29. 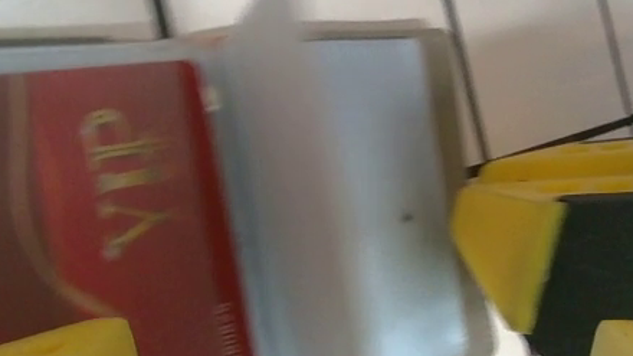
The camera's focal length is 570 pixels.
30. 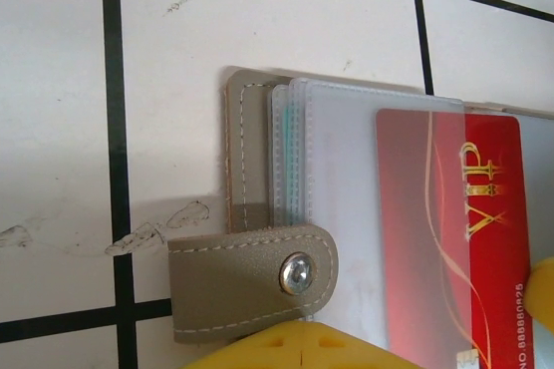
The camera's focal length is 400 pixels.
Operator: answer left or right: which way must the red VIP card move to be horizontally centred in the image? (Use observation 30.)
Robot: left
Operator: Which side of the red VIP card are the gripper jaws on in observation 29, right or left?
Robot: right
